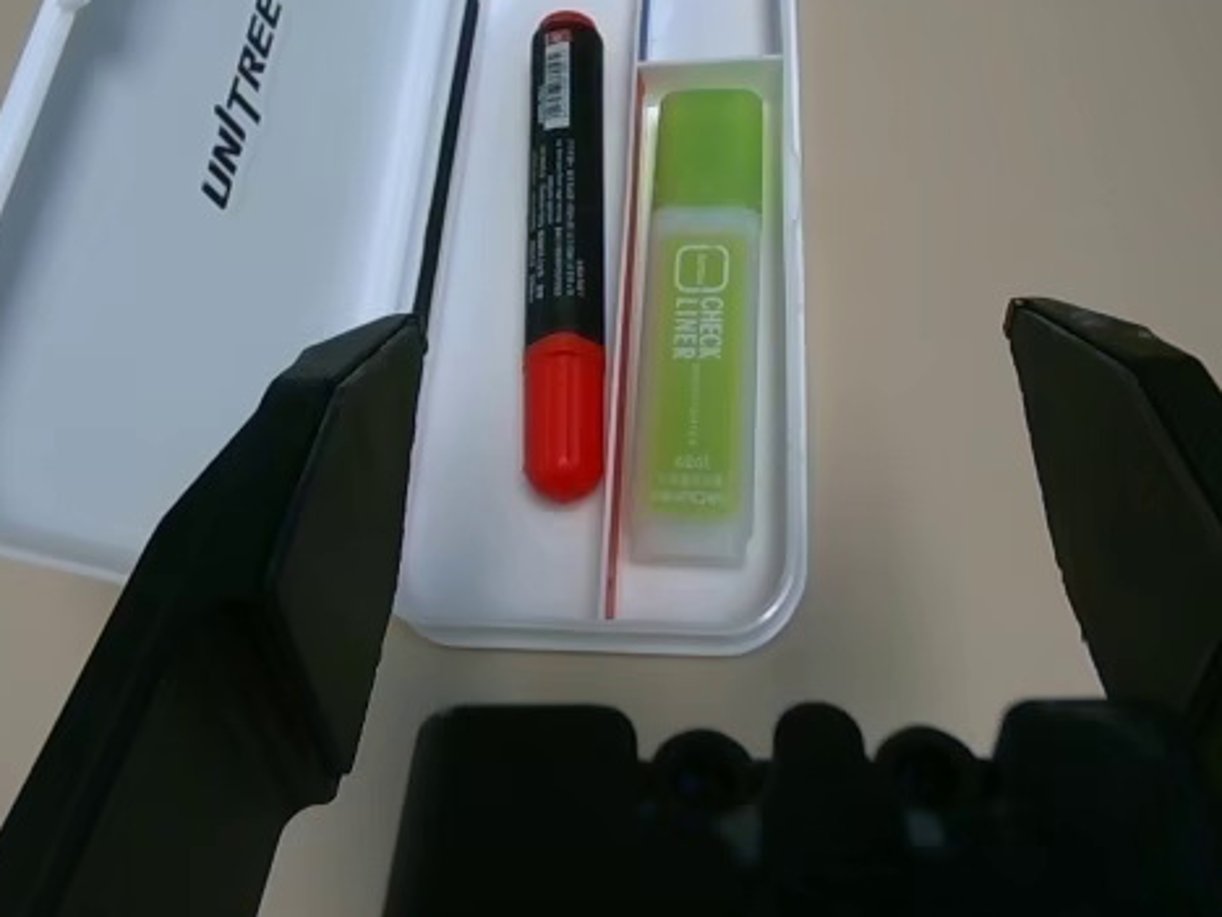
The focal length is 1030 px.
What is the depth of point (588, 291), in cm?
22.0
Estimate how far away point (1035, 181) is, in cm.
23.7
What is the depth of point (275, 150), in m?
0.208
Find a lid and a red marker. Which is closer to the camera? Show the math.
Lid: pixel (199, 199), depth ~ 18.9 cm
Red marker: pixel (565, 367), depth ~ 21.1 cm
Depths: 18.9 < 21.1
Closer: lid
